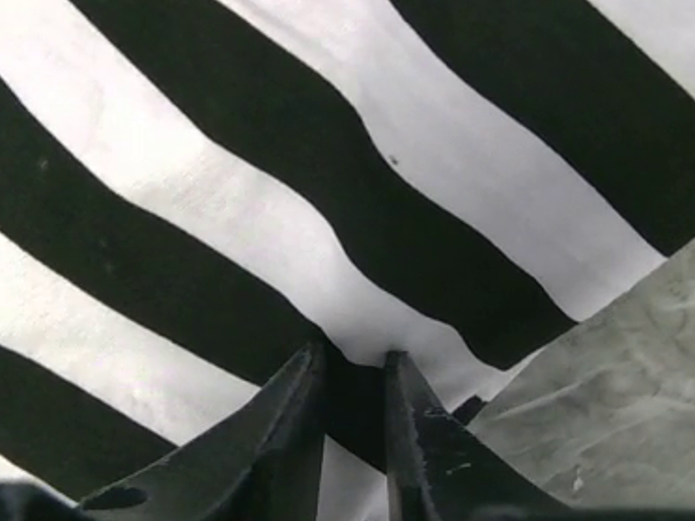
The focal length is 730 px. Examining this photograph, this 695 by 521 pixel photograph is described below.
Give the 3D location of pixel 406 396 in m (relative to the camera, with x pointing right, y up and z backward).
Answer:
(0.009, -0.021, -0.114)

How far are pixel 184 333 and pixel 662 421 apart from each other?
0.332 feet

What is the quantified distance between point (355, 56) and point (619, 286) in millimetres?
66

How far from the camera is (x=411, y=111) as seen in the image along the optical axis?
0.130m

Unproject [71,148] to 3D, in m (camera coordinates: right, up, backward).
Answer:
(-0.053, 0.022, -0.144)

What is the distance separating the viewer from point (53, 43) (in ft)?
0.463

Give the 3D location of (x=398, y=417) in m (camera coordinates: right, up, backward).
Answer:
(0.008, -0.024, -0.109)

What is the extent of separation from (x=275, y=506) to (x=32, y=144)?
0.318ft

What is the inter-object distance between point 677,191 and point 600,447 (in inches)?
2.31

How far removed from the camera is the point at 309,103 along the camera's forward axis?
13.4 centimetres

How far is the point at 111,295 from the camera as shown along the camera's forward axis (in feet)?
0.487

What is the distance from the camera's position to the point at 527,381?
153mm

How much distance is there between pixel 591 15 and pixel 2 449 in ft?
0.478

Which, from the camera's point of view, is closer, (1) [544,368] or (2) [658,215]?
(2) [658,215]

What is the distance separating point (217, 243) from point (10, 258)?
4.4 cm

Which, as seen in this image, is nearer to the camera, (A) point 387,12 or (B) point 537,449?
(A) point 387,12

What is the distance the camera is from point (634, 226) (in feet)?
0.434

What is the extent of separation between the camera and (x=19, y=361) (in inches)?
6.08

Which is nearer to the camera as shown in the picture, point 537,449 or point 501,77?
point 501,77

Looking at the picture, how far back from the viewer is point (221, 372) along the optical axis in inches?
5.89

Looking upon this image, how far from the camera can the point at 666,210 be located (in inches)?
5.15
